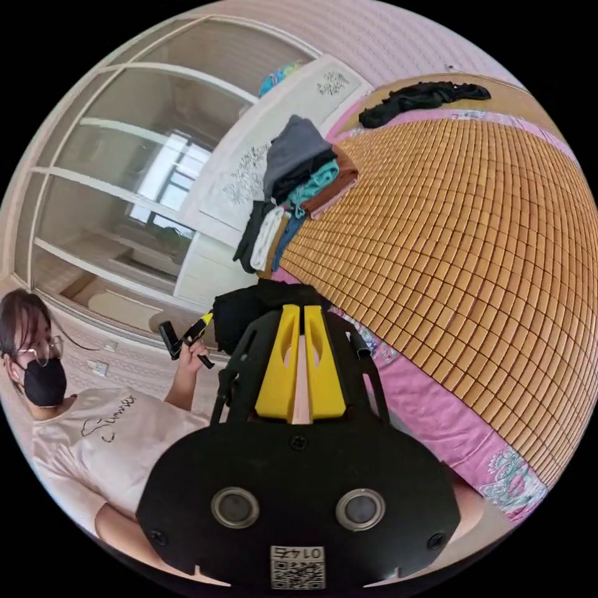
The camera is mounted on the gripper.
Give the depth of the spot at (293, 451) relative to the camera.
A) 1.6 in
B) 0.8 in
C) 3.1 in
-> A
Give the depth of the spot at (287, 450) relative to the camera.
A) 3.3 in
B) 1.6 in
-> B
